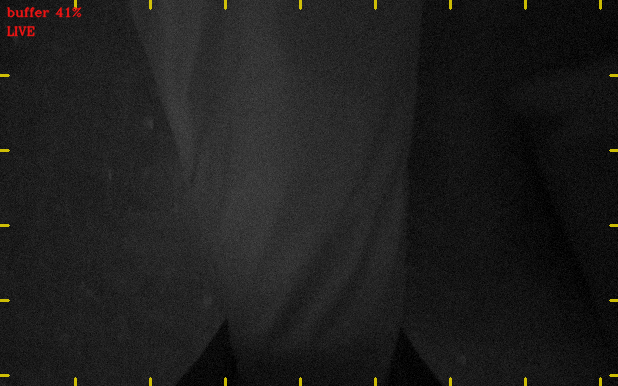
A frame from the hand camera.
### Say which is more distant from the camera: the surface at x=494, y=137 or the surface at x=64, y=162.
The surface at x=64, y=162 is the farther one.

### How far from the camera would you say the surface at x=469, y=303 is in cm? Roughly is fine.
Around 10 cm.

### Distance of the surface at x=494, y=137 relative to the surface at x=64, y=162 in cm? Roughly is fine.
Around 20 cm.

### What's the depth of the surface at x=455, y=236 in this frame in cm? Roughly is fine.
Depth: 9 cm.

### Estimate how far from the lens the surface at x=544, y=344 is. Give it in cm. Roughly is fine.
The camera is 10 cm from the surface at x=544, y=344.

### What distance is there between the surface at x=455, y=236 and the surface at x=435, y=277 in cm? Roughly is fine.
Around 2 cm.

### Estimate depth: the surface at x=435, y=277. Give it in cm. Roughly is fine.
Roughly 10 cm.

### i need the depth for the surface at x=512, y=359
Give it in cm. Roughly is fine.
It's 10 cm away.

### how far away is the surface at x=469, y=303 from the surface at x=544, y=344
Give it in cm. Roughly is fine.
Roughly 4 cm.

